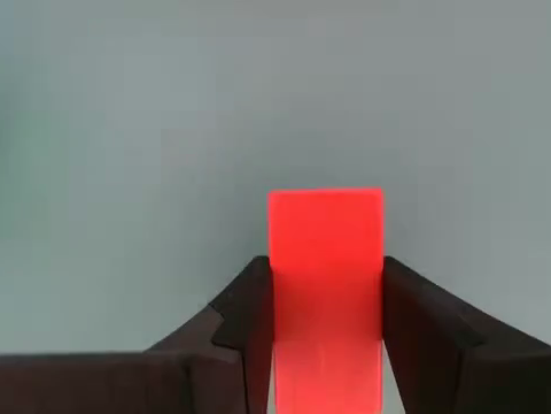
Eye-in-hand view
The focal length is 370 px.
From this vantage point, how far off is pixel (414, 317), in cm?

It's roughly 7.4 centimetres from the lens.

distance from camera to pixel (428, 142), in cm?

Roughly 14.2 centimetres from the viewpoint.

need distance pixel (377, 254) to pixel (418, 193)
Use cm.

Around 5.9 centimetres, point to point.

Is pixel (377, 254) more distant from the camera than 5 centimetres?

yes

